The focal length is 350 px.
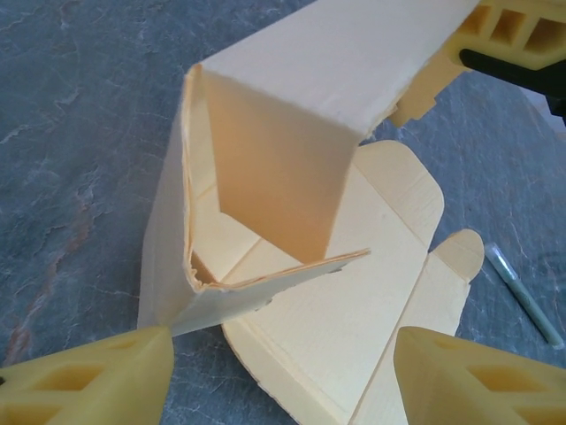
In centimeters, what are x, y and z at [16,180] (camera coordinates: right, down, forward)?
(-10.7, -1.4, 14.1)

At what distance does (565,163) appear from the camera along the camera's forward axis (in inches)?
21.48

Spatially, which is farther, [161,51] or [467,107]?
[467,107]

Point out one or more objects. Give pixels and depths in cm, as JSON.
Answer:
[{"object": "stick", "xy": [523, 294], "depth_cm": 31.6}, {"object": "paper box", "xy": [292, 150], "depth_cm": 7.3}]

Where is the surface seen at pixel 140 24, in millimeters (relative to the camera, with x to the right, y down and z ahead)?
(-81, -110, 201)

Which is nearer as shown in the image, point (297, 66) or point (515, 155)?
point (297, 66)

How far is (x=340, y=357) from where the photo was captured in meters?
0.195

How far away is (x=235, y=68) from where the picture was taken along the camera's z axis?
0.240 feet

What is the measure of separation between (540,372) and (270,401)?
12.8cm

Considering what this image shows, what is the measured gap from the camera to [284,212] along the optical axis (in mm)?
88

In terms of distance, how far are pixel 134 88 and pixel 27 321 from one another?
12.2 centimetres

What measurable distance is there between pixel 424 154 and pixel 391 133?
0.043 metres

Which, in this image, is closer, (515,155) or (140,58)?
(140,58)

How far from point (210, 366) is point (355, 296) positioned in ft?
0.331

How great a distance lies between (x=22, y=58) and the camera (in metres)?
0.159

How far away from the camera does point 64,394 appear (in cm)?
6.0

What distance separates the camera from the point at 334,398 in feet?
0.604

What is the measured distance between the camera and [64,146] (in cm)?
15.5
